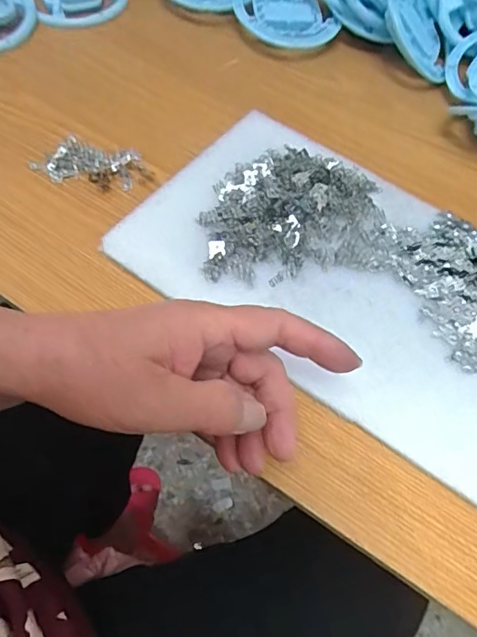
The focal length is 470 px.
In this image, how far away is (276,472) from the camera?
0.28m

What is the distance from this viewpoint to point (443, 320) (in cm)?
31.7

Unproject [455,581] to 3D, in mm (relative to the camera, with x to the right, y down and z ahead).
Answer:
(118, 143, 250)

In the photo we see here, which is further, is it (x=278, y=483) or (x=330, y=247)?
(x=330, y=247)

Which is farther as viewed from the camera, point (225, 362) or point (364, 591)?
point (364, 591)

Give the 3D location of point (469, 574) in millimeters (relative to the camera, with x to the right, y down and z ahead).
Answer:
(126, 140, 252)

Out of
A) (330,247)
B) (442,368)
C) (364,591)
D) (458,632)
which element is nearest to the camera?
(442,368)

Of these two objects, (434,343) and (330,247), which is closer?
(434,343)

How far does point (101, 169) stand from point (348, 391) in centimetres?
26.1

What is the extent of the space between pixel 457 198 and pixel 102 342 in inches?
12.96

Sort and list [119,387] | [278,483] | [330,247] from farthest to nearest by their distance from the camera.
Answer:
[330,247] > [278,483] > [119,387]

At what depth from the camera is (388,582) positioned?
42.5 centimetres

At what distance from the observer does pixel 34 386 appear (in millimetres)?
215

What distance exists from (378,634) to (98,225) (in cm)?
42.0

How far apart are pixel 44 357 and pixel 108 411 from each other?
0.04 m

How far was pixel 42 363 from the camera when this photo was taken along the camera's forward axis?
0.21 m

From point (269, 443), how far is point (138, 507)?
61.9 cm

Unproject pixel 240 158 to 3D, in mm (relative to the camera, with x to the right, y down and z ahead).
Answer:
(2, -124, 371)

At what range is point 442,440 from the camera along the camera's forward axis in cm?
28.4

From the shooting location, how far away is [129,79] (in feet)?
1.48

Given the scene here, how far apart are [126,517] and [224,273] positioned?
0.56 m

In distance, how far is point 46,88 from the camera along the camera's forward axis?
437 mm

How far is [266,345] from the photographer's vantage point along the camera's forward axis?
0.778ft
